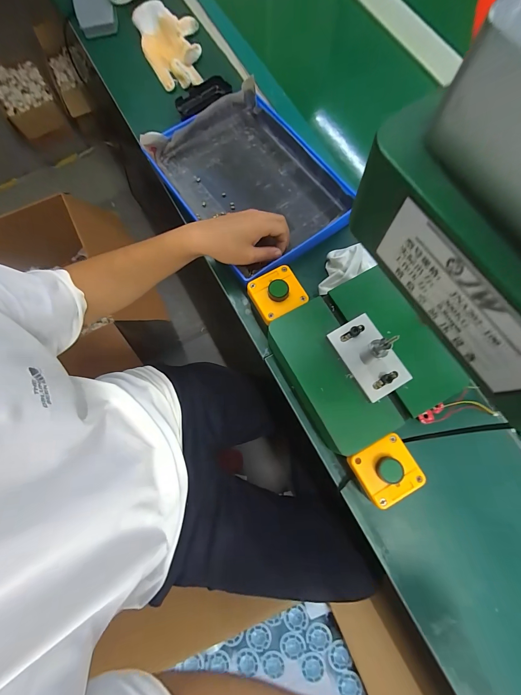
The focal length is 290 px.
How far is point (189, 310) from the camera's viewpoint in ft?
4.199

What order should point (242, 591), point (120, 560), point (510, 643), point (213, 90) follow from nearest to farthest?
point (120, 560) < point (510, 643) < point (242, 591) < point (213, 90)

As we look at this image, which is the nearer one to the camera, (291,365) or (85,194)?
(291,365)

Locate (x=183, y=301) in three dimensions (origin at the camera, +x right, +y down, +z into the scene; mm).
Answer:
(-337, -199, 1278)

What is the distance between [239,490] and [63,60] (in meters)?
2.021

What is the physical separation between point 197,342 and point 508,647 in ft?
3.610

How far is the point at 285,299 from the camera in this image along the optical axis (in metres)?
0.399

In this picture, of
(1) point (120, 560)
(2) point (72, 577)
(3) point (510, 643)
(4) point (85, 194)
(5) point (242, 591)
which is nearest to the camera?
(2) point (72, 577)

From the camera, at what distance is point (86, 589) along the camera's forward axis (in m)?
0.254

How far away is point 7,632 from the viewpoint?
0.187m

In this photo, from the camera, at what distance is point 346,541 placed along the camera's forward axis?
47.2 centimetres

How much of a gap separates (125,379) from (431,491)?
0.532 metres

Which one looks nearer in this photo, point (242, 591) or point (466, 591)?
point (466, 591)

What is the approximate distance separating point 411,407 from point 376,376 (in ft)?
0.191

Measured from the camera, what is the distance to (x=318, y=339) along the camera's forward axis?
0.381 m

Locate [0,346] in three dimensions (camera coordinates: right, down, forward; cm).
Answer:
(-22.6, -0.1, 25.5)

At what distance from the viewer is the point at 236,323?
123.8 cm

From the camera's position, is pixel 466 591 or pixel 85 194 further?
pixel 85 194

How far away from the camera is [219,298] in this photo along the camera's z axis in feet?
4.047

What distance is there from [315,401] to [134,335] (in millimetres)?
839

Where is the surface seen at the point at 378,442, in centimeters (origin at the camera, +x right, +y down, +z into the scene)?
(14.2, 11.5, 35.4)

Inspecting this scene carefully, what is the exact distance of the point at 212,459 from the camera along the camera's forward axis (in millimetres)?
555

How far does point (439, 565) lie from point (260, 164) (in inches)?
26.37
